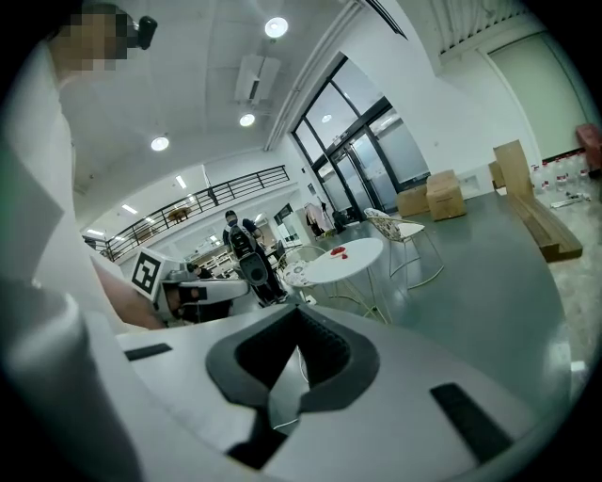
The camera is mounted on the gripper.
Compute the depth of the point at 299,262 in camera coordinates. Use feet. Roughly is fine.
5 ft.

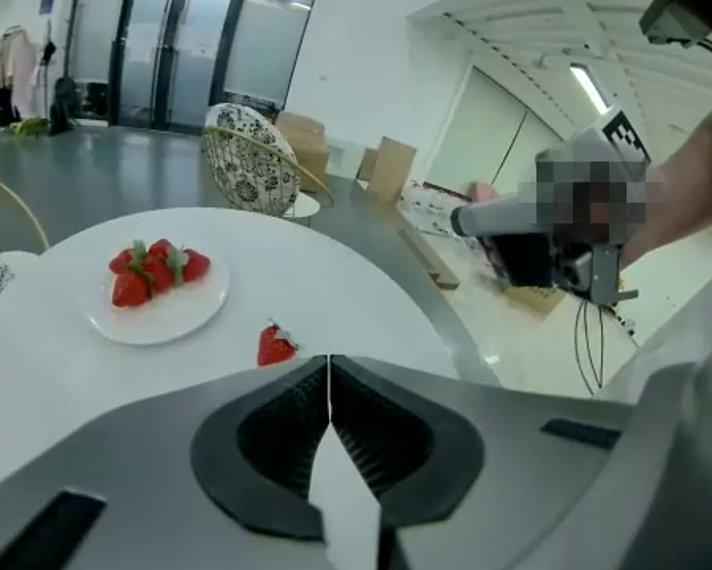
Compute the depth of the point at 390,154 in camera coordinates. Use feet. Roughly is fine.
10 ft.

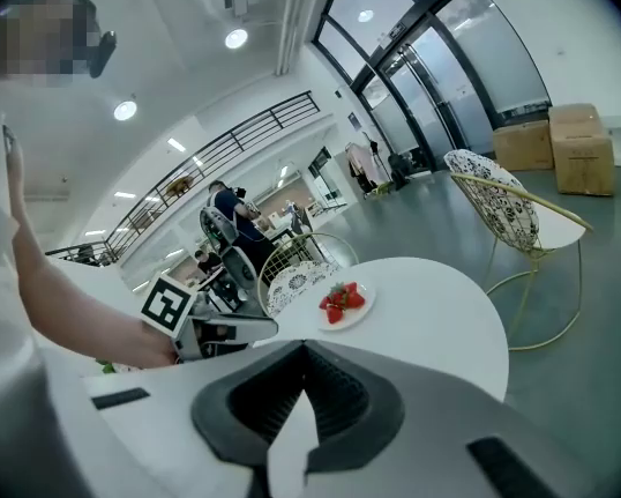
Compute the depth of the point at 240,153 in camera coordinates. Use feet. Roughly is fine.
13 ft.

